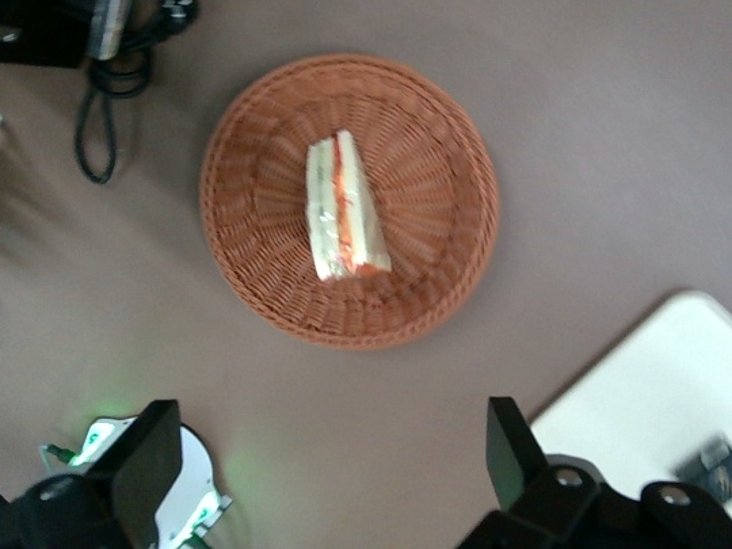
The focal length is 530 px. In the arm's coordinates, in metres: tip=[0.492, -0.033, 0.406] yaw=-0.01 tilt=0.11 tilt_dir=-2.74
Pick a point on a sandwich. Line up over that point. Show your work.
Sandwich: at (343, 206)
Spot straight below the gripper: (425, 202)
Offset right in the image ≈ -0.069 m
Offset up in the image ≈ 0.008 m
Image right, in the arm's axes = (cos(yaw), sin(yaw)) = (cos(-0.01), sin(-0.01)) = (1.000, -0.010)
Image up, in the arm's axes = (-sin(yaw), cos(yaw)) = (0.010, 1.000)
Move = offset right × image right + offset up × image up = -0.069 × (1.000, -0.010) + 0.008 × (0.010, 1.000) = (-0.069, 0.009) m
Target = tip + move = (0.492, -0.033) + (-0.069, 0.009) = (0.423, -0.024) m
Distance to move = √((-0.069)² + 0.009²) = 0.070 m
Lined up already (within 0.02 m)? 0.070 ≥ 0.02, so no
